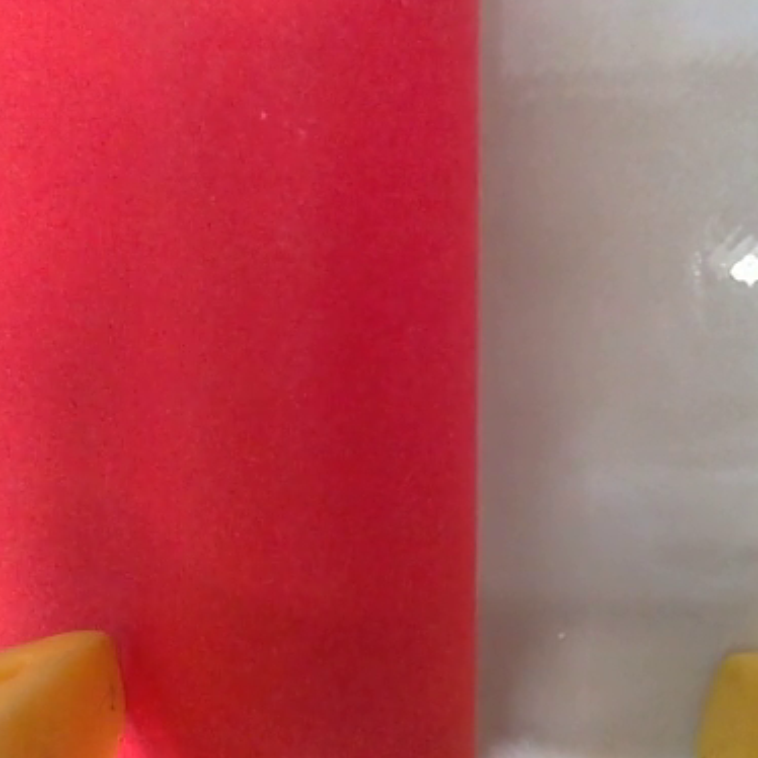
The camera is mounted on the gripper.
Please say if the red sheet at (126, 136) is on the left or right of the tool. Left
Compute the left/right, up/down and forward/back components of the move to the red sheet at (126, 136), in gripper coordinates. 28 mm left, 60 mm up, 6 mm forward
